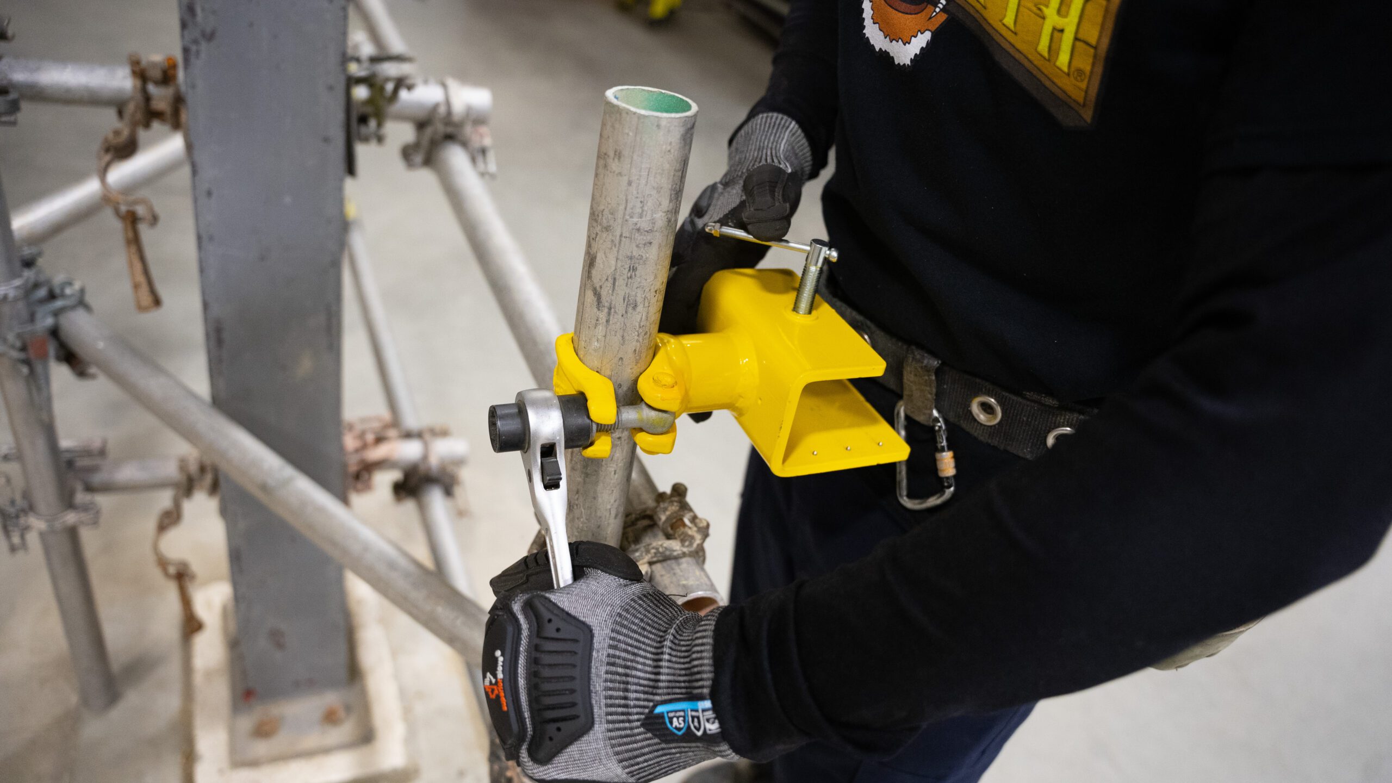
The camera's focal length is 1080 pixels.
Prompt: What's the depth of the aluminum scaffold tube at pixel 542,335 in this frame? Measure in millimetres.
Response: 941 millimetres

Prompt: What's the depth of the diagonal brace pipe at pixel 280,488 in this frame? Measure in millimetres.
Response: 1049 millimetres

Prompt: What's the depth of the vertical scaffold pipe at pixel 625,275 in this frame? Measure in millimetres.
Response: 632 millimetres

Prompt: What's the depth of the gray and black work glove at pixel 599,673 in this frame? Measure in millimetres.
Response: 632 millimetres

